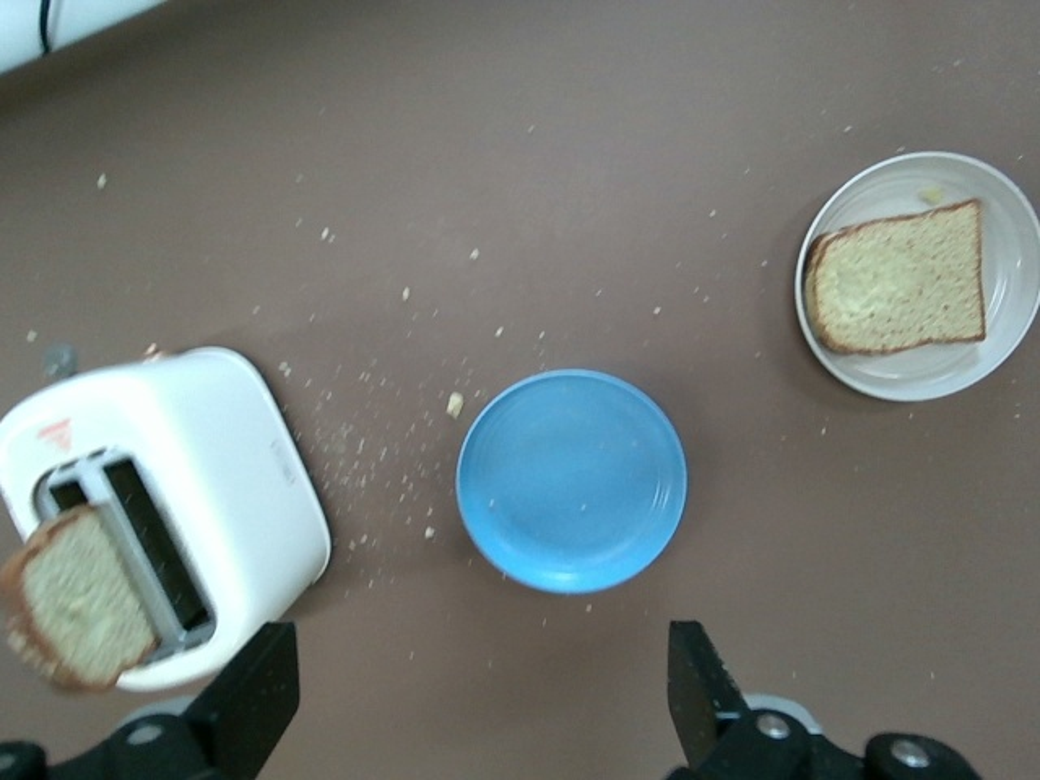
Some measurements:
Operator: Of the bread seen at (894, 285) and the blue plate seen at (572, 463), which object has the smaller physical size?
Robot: the bread
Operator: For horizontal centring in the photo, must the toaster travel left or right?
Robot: right
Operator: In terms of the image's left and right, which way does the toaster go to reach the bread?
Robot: right
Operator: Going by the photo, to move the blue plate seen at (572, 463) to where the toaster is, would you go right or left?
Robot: left
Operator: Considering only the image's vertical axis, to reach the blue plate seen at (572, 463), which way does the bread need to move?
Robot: down
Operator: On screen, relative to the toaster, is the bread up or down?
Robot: up
